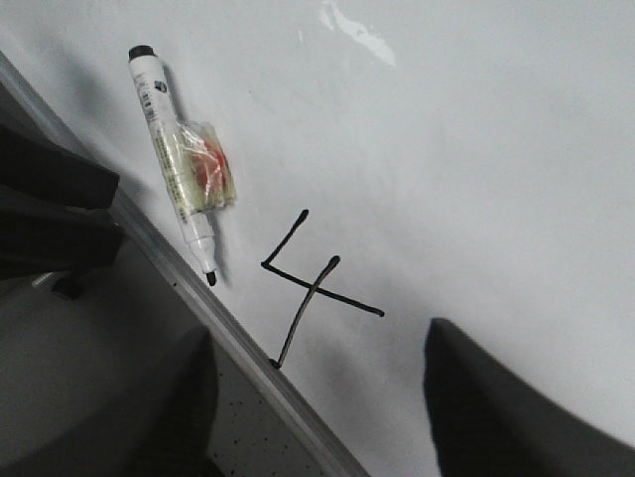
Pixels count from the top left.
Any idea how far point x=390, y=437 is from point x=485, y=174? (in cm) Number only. 13.5
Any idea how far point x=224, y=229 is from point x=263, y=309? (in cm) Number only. 5.2
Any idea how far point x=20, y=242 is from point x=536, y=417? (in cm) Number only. 19.9
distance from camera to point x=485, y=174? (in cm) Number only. 19.3
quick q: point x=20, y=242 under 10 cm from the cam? No.
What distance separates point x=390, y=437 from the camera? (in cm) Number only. 8.2
